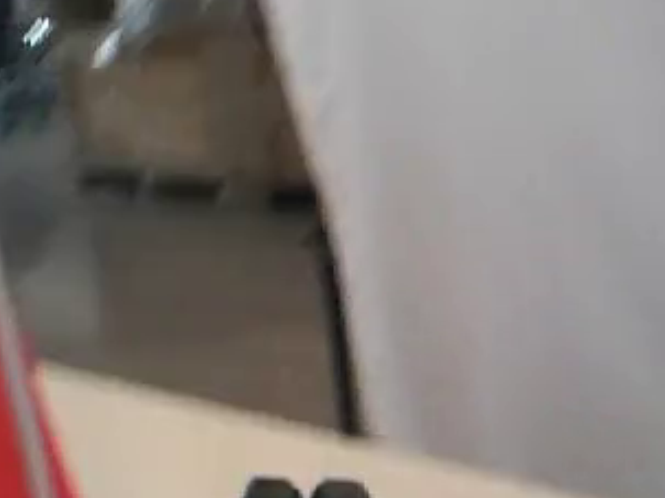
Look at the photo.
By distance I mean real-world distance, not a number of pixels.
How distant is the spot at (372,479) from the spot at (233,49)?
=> Around 3.232 m.
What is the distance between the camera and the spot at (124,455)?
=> Estimated at 0.667 m.
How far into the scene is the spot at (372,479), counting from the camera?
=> Somewhere near 0.619 m.
